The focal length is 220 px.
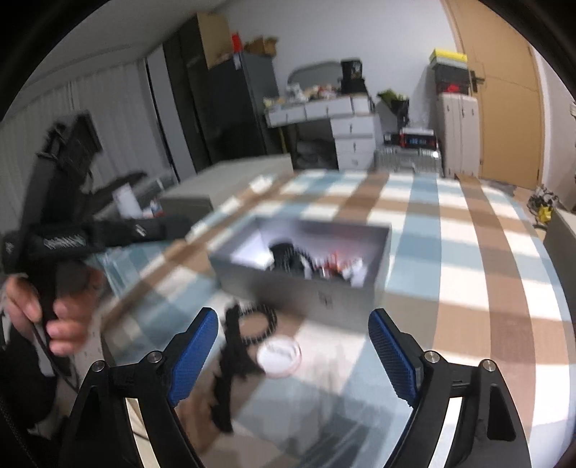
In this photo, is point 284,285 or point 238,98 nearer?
point 284,285

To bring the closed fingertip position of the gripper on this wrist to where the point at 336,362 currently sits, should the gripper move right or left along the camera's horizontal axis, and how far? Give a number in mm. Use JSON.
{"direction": "right", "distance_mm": 35}

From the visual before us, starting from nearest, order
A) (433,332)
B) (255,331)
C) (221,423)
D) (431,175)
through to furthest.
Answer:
(221,423) → (433,332) → (255,331) → (431,175)

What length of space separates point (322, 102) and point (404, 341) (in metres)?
1.814

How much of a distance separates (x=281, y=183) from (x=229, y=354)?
1.702 feet

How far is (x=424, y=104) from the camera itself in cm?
137.6

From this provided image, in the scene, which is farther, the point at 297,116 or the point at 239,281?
the point at 297,116

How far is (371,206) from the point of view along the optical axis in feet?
1.305

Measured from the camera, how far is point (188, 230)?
143mm

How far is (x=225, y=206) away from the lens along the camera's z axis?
535mm

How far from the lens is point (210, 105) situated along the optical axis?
1.914 meters

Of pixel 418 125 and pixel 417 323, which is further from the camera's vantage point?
pixel 418 125

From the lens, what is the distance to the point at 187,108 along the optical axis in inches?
82.37

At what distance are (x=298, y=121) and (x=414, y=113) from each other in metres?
1.047

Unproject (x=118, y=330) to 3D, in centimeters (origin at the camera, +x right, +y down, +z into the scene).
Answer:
(-26.6, 12.0, 24.0)

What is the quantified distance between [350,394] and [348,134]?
175.3cm

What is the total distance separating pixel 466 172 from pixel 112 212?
2.603 meters

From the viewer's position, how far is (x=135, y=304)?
0.940 feet

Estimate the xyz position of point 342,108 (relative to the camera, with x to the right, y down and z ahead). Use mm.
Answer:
(360, -1068, 1404)

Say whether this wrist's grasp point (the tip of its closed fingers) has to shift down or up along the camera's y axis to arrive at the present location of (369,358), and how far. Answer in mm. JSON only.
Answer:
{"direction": "down", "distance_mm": 56}

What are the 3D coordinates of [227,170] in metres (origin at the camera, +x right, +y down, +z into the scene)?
(-0.247, -0.294, 0.753)

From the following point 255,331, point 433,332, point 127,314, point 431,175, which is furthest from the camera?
point 431,175

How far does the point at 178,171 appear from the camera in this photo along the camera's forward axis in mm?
2812

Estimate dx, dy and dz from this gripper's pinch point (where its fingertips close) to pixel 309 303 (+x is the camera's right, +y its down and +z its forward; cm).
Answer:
(1.2, 1.1, 6.6)

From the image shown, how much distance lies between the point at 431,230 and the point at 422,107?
6.193 ft

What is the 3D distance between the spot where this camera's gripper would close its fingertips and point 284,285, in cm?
6.8

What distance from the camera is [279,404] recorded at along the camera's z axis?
0.148m
